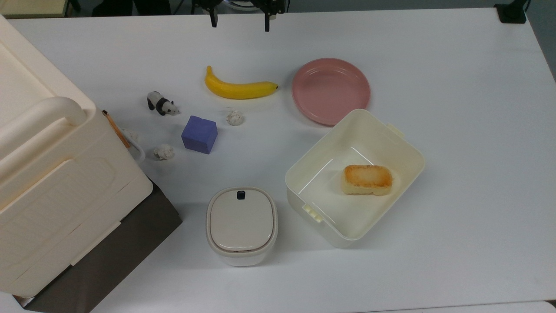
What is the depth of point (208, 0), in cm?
63.4
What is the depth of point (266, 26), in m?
0.661
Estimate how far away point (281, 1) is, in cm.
60.6
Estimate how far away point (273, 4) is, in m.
0.631
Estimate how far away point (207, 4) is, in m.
0.627
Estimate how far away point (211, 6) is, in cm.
63.0
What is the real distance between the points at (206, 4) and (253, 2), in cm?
8.0
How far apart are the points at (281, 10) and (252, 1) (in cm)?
4.9
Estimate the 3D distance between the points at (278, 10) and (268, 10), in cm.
1.7
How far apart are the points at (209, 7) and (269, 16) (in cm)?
9.9
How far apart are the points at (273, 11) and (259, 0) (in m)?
0.030
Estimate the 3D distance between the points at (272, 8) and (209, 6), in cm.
10.2
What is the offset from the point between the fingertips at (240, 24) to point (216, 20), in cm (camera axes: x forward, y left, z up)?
-0.4, 4.2, 0.6
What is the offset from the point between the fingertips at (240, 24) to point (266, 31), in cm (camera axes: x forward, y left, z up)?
-0.9, -4.6, -1.3
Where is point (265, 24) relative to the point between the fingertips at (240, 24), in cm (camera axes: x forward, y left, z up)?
-2.2, -4.4, -0.6
